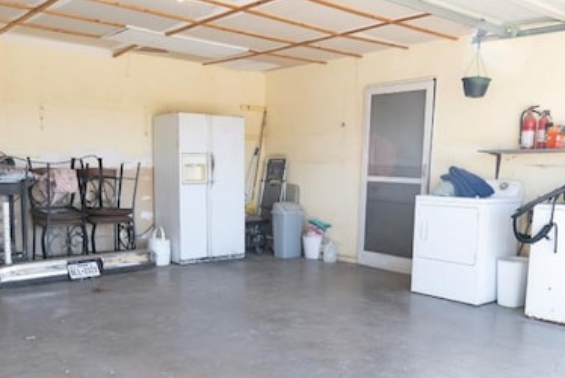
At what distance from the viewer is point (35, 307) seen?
15.0 ft

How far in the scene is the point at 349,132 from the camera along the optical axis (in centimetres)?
706

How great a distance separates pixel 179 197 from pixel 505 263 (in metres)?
3.78

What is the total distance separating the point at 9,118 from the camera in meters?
6.18

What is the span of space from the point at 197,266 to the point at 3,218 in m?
2.20

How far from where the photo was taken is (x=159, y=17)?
5.31 m

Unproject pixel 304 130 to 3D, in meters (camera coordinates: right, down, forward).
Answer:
(0.30, -0.79, 7.71)

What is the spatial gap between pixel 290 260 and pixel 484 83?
3.16 meters

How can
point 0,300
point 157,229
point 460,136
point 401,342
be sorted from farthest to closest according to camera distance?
point 157,229, point 460,136, point 0,300, point 401,342

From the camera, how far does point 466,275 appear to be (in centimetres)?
497

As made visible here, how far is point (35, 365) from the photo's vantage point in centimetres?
327

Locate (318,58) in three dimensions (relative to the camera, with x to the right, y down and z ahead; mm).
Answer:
(450, -1652, 7151)

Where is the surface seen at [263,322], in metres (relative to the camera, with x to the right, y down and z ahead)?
(-0.15, 1.07, 4.27)

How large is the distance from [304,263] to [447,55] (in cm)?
294

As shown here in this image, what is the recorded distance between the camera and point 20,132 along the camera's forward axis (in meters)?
6.26

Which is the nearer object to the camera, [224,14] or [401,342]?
[401,342]

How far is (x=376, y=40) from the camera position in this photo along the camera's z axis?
19.9 feet

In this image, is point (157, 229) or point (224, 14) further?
point (157, 229)

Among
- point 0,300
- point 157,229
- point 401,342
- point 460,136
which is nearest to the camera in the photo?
point 401,342

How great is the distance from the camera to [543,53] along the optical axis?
527 cm

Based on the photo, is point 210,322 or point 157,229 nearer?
point 210,322

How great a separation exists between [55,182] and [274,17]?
10.1 ft

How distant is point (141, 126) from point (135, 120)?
108 mm
